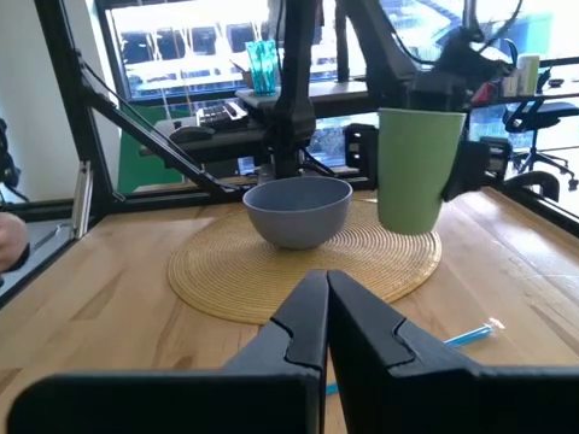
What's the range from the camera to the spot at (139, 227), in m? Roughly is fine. 0.67
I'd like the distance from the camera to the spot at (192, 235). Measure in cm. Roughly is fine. 61
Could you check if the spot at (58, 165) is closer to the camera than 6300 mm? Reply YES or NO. YES
